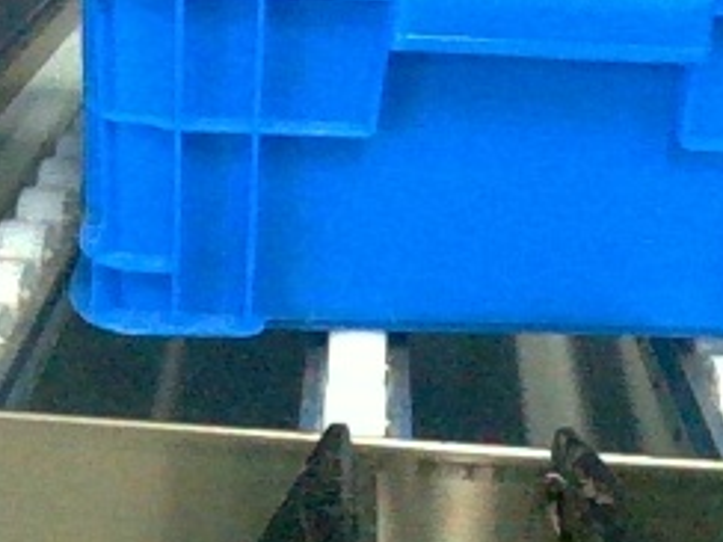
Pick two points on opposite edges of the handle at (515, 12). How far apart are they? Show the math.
Physical size ≈ 10.2 cm
Edges: (395, 7), (711, 22)
Size in pixels = sqrt((711 - 395)^2 + (22 - 7)^2) = 316 px
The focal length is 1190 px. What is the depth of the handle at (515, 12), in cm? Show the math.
Distance from the camera = focal length * physical size / size in pixels = 1190 * 10.2 / 316 = 38.4 cm
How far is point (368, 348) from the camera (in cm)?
44.0
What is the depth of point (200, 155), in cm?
40.2
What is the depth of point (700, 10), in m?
0.38
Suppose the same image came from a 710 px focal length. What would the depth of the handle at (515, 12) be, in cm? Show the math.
Distance from the camera = focal length * physical size / size in pixels = 710 * 10.2 / 316 = 22.9 cm
